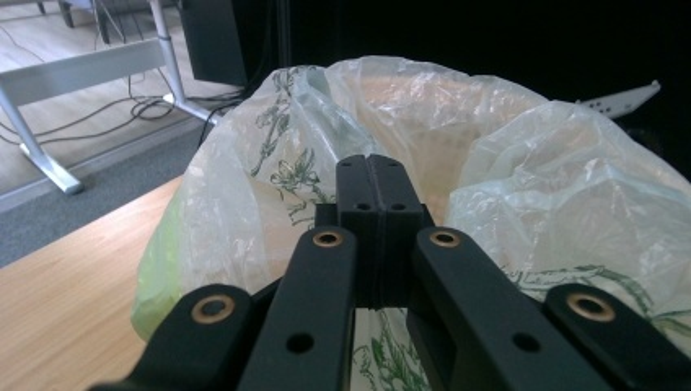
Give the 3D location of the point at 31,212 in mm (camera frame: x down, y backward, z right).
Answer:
(66, -1367, -1224)

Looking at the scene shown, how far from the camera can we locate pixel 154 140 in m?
1.793

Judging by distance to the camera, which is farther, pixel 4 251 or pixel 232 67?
pixel 232 67

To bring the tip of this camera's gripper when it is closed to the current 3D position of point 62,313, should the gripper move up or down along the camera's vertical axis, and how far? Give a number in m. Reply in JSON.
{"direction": "down", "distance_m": 0.137}

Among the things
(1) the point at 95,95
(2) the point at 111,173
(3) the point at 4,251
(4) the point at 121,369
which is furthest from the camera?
(1) the point at 95,95

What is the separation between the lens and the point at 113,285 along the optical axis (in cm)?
42.6

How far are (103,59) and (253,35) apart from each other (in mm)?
707

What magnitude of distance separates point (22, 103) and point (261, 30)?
3.540 feet

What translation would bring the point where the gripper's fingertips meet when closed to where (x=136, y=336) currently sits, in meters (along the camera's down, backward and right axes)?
(0.157, -0.272, -0.232)

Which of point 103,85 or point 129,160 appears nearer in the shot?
point 129,160

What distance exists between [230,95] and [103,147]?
78.6 centimetres

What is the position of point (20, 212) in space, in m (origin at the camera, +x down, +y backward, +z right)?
(0.066, -1.364, -1.265)

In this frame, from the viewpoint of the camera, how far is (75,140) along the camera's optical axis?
174.7cm

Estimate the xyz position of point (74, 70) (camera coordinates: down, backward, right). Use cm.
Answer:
(-56.5, -158.4, -122.7)

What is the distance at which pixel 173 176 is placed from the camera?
1595 millimetres

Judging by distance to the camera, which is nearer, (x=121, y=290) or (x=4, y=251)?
(x=121, y=290)

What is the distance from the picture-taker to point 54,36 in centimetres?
279.7

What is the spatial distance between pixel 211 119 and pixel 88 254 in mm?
1623

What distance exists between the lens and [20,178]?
4.916 ft

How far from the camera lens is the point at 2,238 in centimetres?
126.2

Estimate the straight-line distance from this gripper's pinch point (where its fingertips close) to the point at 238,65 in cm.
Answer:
194.7

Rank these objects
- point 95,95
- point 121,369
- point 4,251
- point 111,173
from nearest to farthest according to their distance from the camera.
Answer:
1. point 121,369
2. point 4,251
3. point 111,173
4. point 95,95

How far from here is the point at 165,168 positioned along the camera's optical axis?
163.5cm

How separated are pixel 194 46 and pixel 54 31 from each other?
1910 mm

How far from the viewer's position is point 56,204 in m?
1.406

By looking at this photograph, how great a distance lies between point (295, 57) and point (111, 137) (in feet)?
3.383
